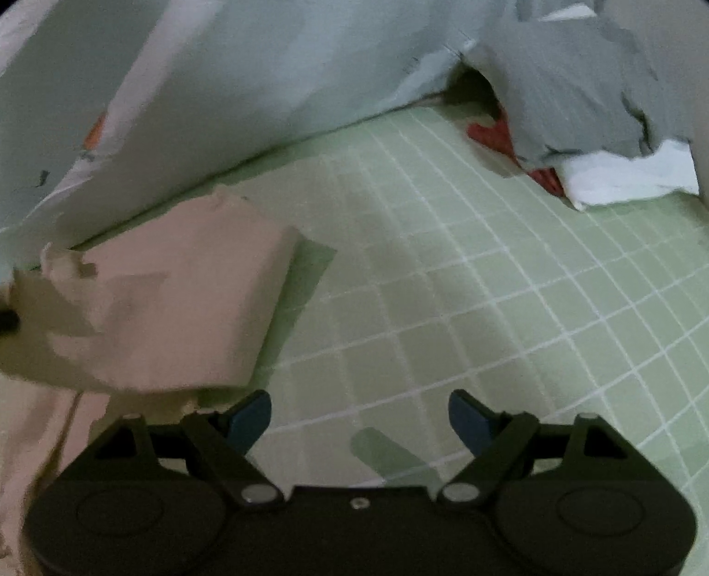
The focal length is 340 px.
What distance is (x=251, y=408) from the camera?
10.7cm

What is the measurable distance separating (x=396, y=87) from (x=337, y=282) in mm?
327

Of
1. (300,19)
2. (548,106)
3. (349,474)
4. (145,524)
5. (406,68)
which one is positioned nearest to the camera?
(145,524)

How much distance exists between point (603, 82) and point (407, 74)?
0.272m

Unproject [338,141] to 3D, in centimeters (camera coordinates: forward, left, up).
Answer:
(42.4, 2.2, 19.2)

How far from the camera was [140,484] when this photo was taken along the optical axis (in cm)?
4.9

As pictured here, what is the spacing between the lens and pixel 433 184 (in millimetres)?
318

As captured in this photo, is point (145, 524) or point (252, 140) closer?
point (145, 524)

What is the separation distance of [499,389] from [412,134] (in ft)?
1.116

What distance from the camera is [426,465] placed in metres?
0.157

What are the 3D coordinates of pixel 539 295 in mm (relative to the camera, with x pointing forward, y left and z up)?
(213, -126, -4)

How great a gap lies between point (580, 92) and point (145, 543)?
35.1cm

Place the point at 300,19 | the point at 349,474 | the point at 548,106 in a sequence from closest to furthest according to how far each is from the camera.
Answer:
the point at 349,474
the point at 548,106
the point at 300,19

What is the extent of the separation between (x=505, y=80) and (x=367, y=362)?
0.904 feet

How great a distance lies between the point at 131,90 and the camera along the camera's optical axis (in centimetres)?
28.4

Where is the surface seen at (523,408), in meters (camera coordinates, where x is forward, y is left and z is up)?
(0.164, -0.092, -0.064)

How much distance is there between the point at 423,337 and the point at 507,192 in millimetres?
181

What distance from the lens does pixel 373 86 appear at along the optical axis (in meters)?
0.405

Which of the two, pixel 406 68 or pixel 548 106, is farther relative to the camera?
pixel 406 68

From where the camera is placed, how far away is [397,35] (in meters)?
0.348

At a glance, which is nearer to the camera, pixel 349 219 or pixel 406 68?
pixel 349 219

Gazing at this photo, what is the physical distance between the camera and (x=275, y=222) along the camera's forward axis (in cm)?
29.6

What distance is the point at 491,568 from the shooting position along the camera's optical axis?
0.112ft
